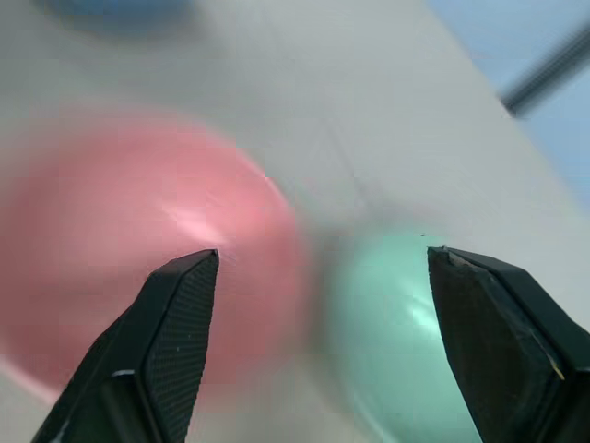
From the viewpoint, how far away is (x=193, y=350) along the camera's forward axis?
79 mm

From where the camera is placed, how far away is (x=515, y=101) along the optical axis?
0.624 meters

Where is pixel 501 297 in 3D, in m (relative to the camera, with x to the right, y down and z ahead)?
(0.041, 0.015, 0.069)

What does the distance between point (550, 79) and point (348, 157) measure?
48.4 centimetres

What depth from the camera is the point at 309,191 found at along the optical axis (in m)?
0.288

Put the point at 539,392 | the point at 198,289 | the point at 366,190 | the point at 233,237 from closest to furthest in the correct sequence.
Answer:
1. the point at 539,392
2. the point at 198,289
3. the point at 233,237
4. the point at 366,190

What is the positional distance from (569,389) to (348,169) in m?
0.283

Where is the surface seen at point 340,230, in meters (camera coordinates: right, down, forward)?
(0.039, 0.007, 0.285)

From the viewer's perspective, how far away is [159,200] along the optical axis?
22.2cm

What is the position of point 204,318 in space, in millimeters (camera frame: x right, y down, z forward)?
(-21, 24, 89)

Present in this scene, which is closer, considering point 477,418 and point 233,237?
point 477,418

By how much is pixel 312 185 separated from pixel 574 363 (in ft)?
0.804

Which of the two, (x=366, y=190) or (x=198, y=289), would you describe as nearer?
(x=198, y=289)

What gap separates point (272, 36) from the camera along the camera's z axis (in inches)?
14.59

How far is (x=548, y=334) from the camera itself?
6.0 centimetres

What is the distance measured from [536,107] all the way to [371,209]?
487 mm

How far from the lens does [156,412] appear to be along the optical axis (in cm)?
6.1

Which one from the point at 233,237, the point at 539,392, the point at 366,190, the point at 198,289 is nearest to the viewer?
the point at 539,392

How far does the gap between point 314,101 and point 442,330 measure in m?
0.297

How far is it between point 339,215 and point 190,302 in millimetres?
225

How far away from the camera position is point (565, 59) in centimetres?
57.1

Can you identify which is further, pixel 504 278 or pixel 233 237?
pixel 233 237

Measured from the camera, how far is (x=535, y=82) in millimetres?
605
